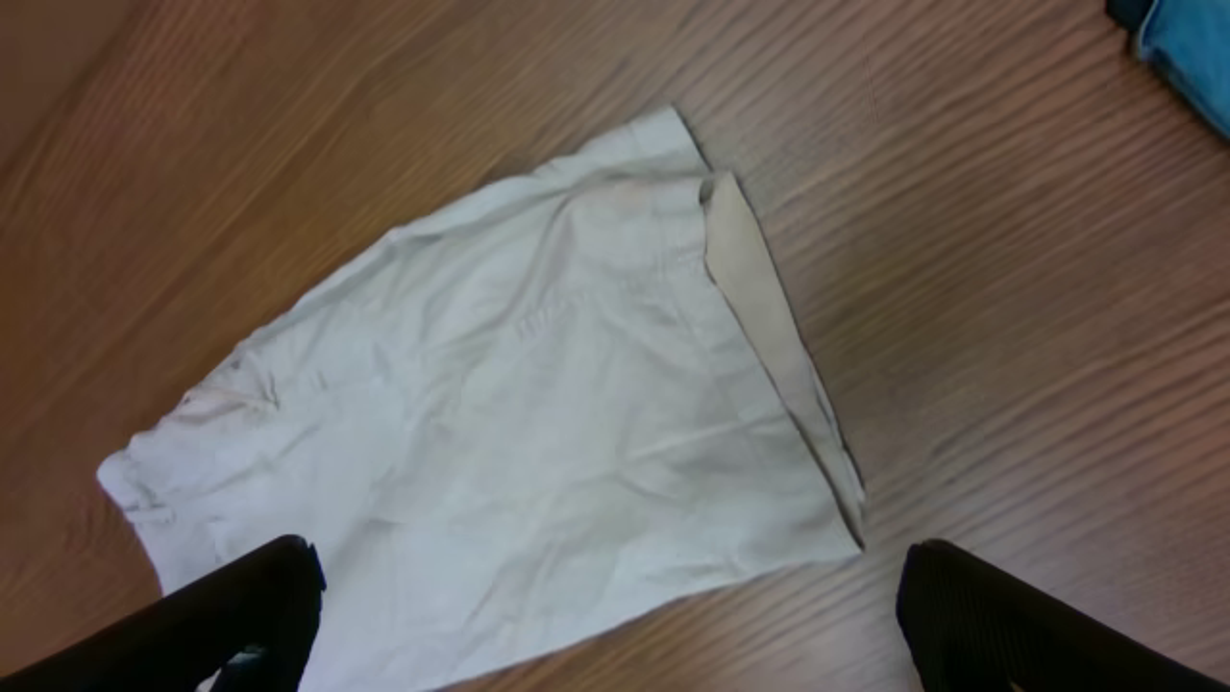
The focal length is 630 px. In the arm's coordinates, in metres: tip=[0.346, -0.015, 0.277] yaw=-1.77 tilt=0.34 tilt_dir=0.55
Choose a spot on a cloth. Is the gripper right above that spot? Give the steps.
Cloth: pixel (506, 416)
Going straight down, the gripper lands at: (724, 316)
Gap right in the image ≈ -0.134 m
Gap up in the image ≈ -0.067 m
Image right, in the arm's axes = (cos(yaw), sin(yaw)) = (cos(-1.77), sin(-1.77)) = (-0.198, -0.980)
Image up, in the arm's axes = (-sin(yaw), cos(yaw)) = (0.980, -0.198)
Move = gap right * image right + gap up * image up = -0.134 * (-0.198, -0.980) + (-0.067) * (0.980, -0.198) = (-0.039, 0.145) m
Target = tip + move = (0.346, -0.015) + (-0.039, 0.145) = (0.307, 0.130) m
Length of the move = sqrt((-0.039)^2 + 0.145^2) = 0.150 m
Lined up (within 0.02 m)? 0.150 >= 0.02, so no
